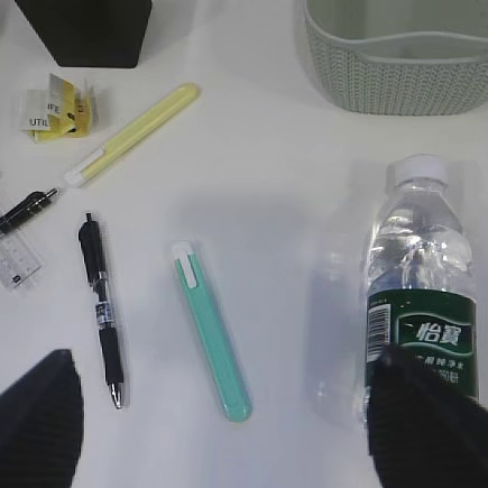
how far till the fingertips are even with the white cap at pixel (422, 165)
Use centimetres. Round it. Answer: ~23 cm
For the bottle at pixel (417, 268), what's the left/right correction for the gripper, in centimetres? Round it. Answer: Right 11 cm
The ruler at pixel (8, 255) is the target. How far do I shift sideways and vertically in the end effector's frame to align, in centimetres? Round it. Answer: Left 16 cm and down 11 cm
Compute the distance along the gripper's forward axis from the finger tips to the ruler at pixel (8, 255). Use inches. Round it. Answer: ~11 in
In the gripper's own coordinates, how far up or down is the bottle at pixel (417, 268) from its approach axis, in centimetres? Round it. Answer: Down 7 cm
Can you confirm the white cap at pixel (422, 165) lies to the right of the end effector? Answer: Yes
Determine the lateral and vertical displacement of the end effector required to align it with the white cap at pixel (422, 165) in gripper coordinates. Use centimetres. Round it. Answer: Right 13 cm and down 2 cm
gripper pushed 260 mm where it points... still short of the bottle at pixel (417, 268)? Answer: No
